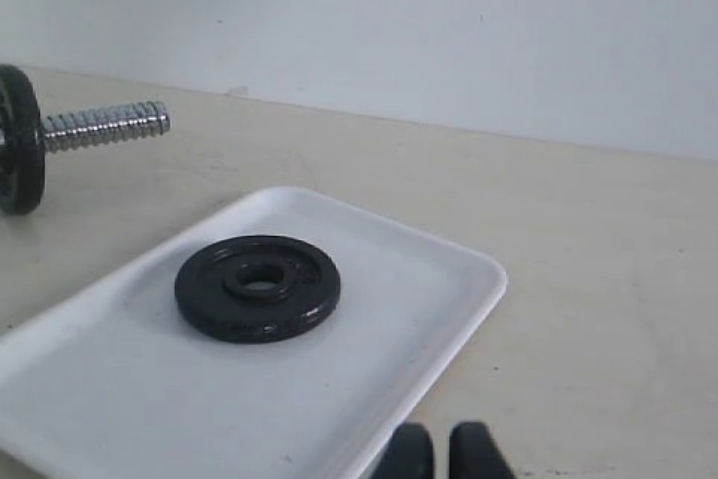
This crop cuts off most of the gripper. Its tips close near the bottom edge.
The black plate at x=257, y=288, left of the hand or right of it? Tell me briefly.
Easy: left.
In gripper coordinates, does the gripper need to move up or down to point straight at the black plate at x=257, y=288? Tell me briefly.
Shift down.
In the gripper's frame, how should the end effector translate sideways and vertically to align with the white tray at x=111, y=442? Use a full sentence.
Move the gripper 5.9 inches to the left and 4.6 inches down.
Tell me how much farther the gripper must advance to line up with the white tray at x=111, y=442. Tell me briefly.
7.4 inches from the fingertips.
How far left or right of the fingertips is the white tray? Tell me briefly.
Should be 5.9 inches to the left.
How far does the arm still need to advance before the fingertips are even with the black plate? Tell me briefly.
12.1 inches or so.
